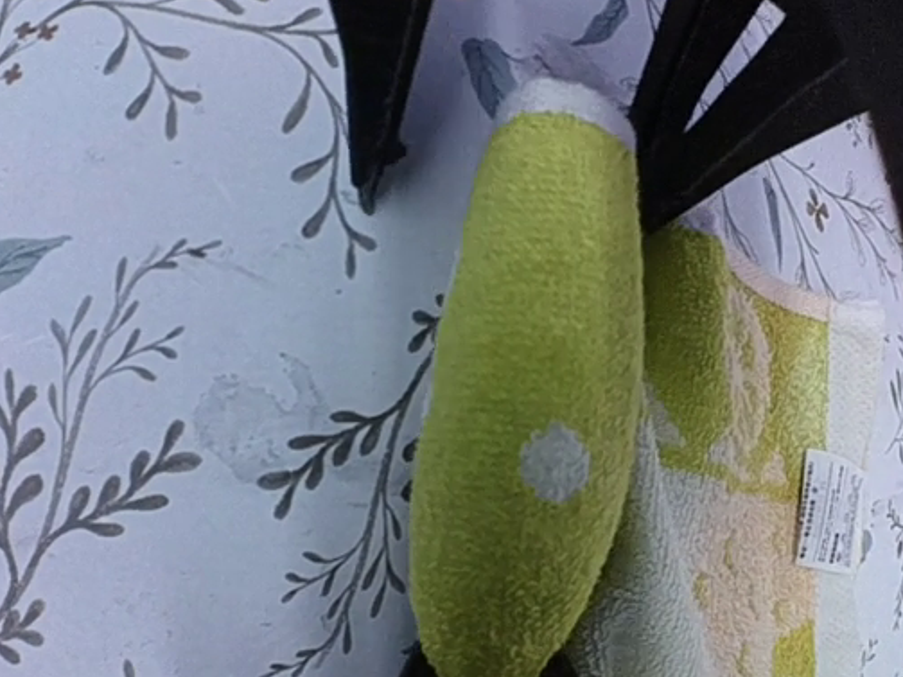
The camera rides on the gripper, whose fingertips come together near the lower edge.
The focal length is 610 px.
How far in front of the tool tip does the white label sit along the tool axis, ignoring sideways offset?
Something like 0.050 m.

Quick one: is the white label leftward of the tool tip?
No.

